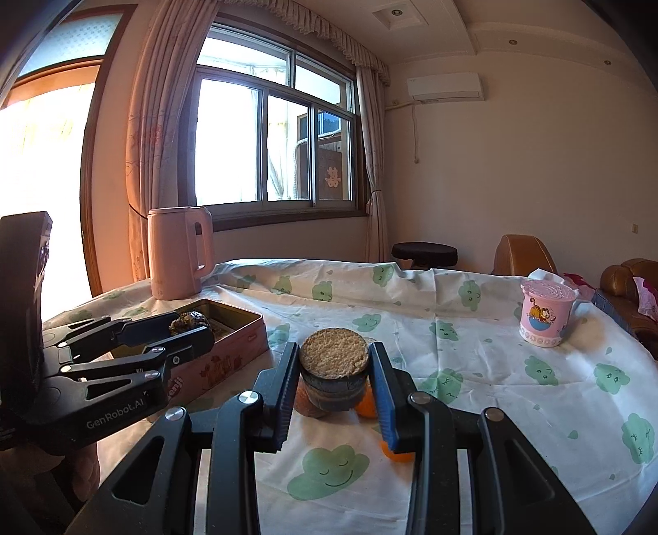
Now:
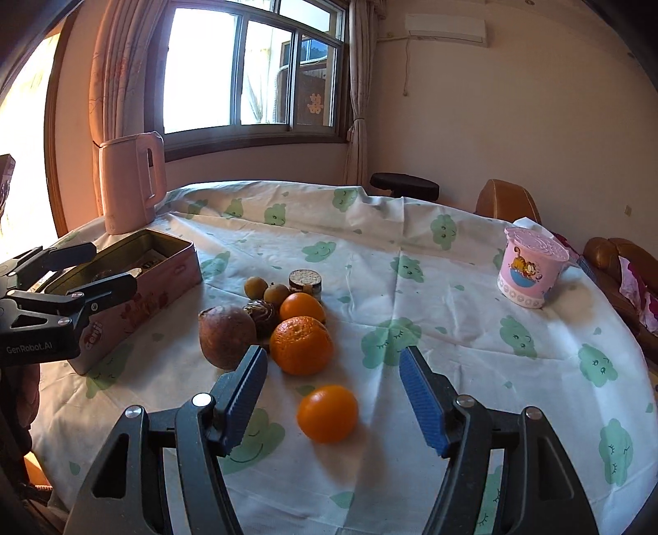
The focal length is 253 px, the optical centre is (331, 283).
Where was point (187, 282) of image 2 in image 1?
[258, 348]
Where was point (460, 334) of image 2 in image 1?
[493, 376]
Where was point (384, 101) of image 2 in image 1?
[397, 170]
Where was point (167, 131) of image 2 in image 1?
[200, 202]
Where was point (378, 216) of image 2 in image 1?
[414, 288]
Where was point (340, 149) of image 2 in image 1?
[360, 222]
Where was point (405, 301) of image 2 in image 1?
[446, 356]
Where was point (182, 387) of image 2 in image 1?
hidden
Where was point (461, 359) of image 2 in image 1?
[496, 394]
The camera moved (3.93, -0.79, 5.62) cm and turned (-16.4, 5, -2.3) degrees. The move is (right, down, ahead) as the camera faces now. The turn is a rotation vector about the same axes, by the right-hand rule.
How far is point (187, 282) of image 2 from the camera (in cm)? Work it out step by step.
In image 1: (258, 348)
Lens distortion: too large to triangulate
Depth ≈ 25.6 cm
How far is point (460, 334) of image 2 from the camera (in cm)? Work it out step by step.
In image 1: (493, 376)
Lens distortion: too large to triangulate
Depth ≈ 22.2 cm
